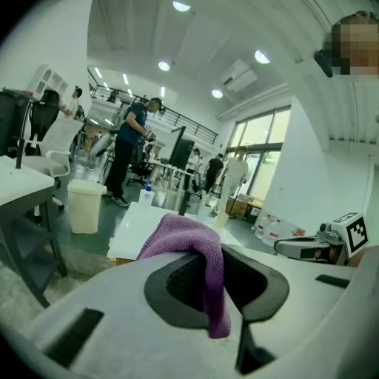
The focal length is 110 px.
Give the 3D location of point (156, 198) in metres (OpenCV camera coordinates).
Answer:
(-0.756, 0.193, 2.576)

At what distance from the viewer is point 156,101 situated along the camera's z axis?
144.1 cm

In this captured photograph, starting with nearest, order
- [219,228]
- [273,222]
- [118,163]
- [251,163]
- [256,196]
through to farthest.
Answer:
[219,228] → [118,163] → [273,222] → [256,196] → [251,163]

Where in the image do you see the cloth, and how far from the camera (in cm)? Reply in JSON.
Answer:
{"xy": [192, 237], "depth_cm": 9.2}

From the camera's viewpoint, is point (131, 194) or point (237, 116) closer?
point (131, 194)

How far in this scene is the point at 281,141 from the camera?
2.788m

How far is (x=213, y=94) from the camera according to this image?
14.900 feet

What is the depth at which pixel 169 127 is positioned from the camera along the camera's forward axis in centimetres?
563.7

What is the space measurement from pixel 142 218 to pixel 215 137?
690.9cm

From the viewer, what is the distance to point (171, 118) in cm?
563.4

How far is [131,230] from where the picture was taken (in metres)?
0.429

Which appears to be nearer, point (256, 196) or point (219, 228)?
point (219, 228)

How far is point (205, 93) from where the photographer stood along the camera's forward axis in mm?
5173

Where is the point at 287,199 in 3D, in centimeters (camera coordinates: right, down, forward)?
(237.5, 26.8, 209.8)

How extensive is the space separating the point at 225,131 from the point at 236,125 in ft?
2.328

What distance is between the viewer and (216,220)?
73.4 cm

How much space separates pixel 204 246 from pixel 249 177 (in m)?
4.300

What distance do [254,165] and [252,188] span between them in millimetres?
927
